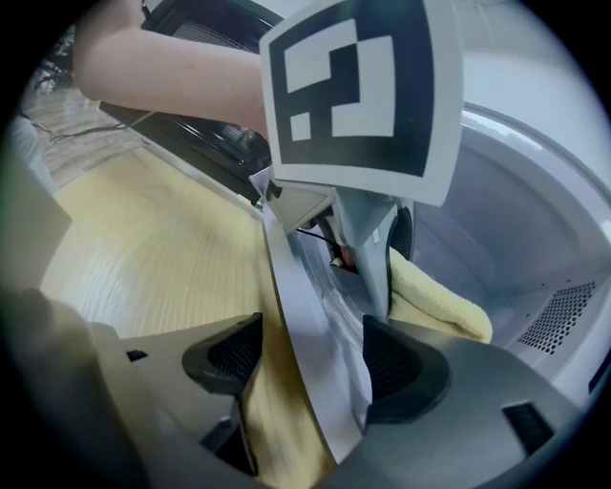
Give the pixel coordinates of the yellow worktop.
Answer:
(143, 239)

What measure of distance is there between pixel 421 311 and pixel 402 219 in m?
0.084

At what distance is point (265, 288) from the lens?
14.5 cm

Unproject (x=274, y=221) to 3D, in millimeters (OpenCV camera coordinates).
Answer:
(-44, -30, 188)

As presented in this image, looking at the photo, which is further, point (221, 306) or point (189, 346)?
point (221, 306)

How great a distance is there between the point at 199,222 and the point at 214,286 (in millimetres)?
78

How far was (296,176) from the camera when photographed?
0.064m

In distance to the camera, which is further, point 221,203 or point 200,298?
point 221,203

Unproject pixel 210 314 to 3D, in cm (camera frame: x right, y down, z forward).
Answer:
(-7.2, 5.3, 8.9)

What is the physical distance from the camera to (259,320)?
70 millimetres

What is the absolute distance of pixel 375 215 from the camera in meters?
0.072

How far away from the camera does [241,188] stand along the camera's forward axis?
20.0 cm

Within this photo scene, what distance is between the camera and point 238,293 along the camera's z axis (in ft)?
0.390

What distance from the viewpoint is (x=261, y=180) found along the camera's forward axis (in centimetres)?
13.1

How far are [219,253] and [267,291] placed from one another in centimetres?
6.3

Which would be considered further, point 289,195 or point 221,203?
point 221,203

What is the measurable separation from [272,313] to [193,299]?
71 millimetres

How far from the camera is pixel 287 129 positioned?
0.054 m
